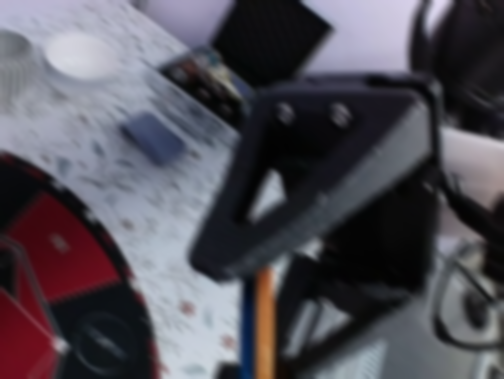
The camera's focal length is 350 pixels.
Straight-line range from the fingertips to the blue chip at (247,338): 23 mm.
